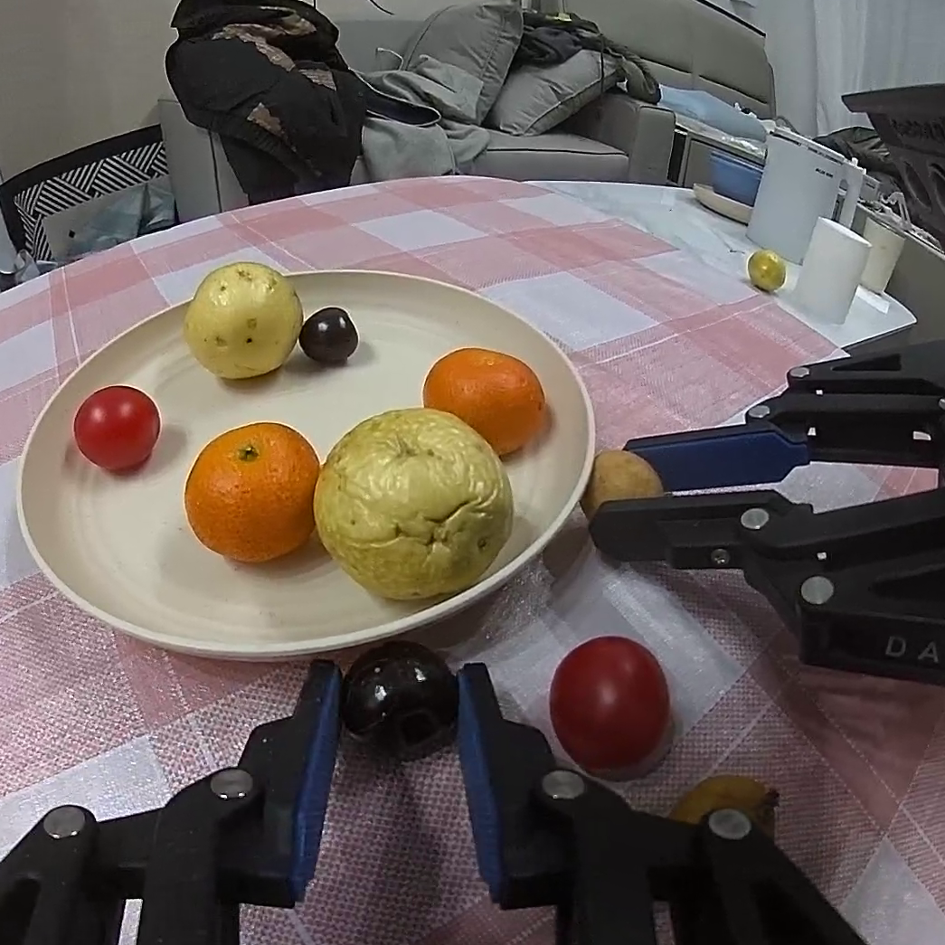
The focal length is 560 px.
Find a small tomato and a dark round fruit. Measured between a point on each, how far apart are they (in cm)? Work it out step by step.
Small tomato: pixel (117, 426), depth: about 17.0 cm
Dark round fruit: pixel (329, 334), depth: about 21.5 cm
Offset in the image plane: about 8.1 cm
Depth offset = 21.5 - 17.0 = 4.5 cm
Distance = sqrt(offset in the image plane^2 + depth offset^2) = sqrt(8.1^2 + 4.5^2) = 9.3 cm
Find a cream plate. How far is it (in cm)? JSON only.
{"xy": [88, 546], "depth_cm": 15.8}
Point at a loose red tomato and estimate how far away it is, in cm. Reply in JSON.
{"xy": [609, 702], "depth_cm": 10.8}
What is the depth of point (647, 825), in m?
0.071
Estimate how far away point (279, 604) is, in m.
0.151
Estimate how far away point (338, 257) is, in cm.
32.2
